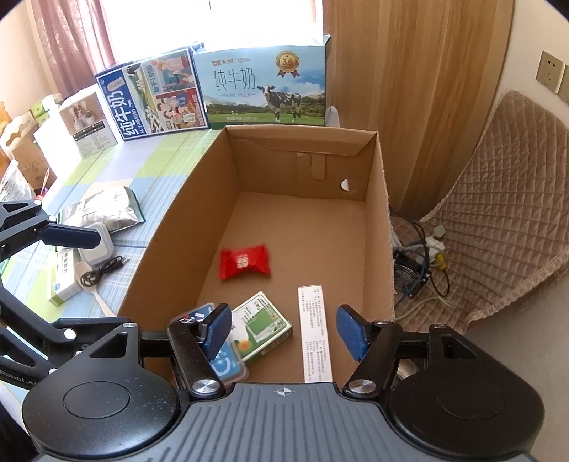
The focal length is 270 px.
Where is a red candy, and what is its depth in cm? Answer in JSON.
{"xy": [251, 258], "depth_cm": 33.9}
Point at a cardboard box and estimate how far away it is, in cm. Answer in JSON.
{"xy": [263, 84], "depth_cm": 45.3}
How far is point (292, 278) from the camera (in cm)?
33.2
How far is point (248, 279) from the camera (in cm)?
33.5
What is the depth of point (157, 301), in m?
0.237
